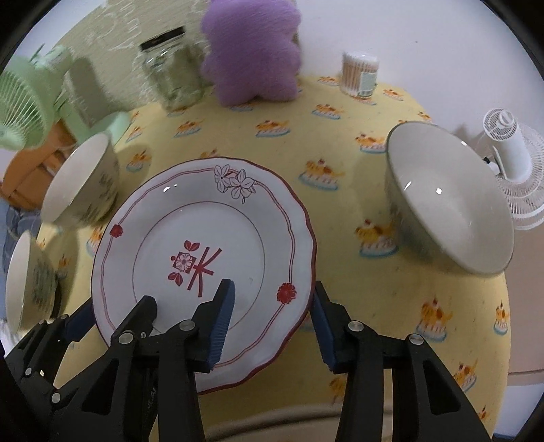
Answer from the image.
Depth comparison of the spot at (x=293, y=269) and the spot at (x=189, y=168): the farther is the spot at (x=189, y=168).
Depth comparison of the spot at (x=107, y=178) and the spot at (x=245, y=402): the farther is the spot at (x=107, y=178).
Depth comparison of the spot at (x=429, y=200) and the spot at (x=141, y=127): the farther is the spot at (x=141, y=127).
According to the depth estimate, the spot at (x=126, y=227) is 15 cm from the camera.
